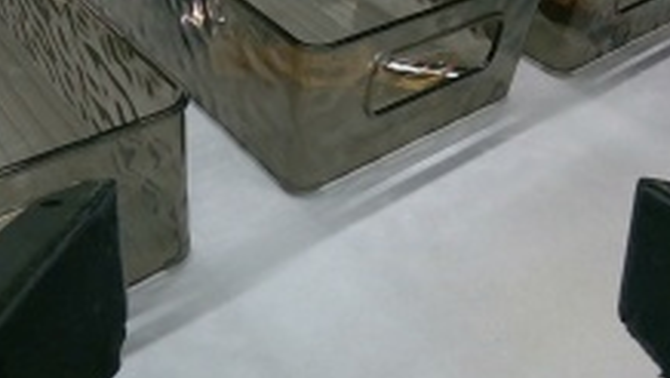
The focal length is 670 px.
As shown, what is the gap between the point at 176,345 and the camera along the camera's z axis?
0.770ft

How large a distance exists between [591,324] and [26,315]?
23.4cm

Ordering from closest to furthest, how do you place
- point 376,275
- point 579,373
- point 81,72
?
point 579,373
point 376,275
point 81,72

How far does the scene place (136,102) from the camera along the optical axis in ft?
0.818

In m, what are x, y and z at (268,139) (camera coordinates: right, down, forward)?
(-0.029, -0.022, 0.290)

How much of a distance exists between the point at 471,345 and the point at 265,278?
8.1 cm

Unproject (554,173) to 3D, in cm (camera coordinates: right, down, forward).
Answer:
(10.6, -0.8, 32.4)

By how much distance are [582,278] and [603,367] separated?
0.042 meters

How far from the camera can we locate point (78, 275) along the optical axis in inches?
3.16

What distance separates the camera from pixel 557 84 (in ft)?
1.252

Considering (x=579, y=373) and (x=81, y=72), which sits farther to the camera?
(x=81, y=72)

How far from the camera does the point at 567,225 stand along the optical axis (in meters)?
0.298

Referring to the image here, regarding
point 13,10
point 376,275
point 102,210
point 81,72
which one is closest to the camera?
point 102,210

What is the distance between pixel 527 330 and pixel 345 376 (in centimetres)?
7.3

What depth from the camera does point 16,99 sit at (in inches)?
12.64

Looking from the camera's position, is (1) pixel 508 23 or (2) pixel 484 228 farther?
(1) pixel 508 23

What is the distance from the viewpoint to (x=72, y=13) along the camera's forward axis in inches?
10.53

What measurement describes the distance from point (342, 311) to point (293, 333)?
0.069 feet

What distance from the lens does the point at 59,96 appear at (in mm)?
322

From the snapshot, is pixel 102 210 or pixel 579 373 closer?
pixel 102 210

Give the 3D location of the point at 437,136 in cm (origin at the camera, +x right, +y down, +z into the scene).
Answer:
(5.1, -2.6, 33.6)

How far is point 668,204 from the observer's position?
87 mm
